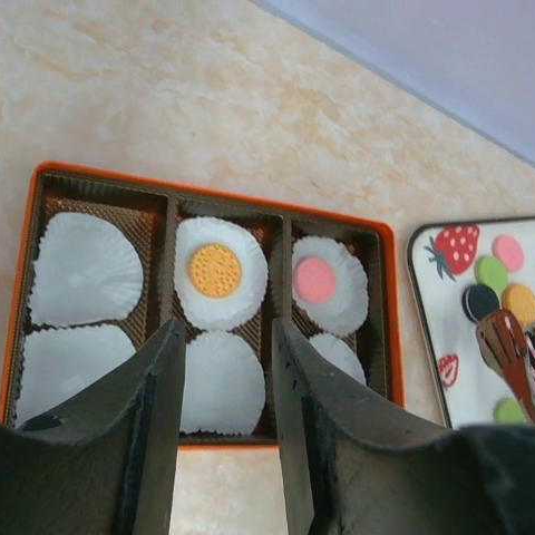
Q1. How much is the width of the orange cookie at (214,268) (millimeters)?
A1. About 48 mm

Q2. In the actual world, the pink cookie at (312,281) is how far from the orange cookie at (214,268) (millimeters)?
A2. About 102 mm

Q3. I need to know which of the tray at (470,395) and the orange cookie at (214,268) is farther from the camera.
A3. The tray

